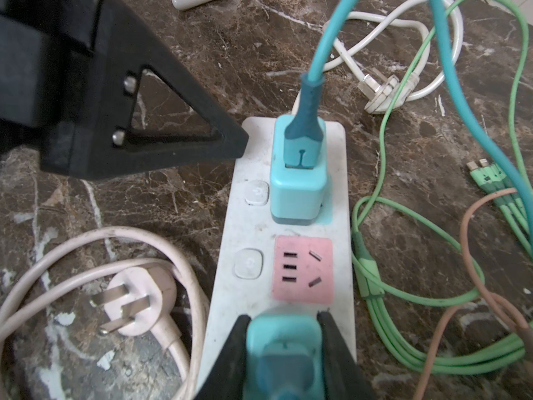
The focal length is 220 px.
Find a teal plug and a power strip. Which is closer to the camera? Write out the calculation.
Teal plug: pixel (303, 131), depth: about 8.4 cm
Power strip: pixel (241, 295), depth: about 12.1 cm
Compare the depths: 8.4 < 12.1
Closer to the camera: teal plug
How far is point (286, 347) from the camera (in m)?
0.07
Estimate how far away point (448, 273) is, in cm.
15.6
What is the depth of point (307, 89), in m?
0.07
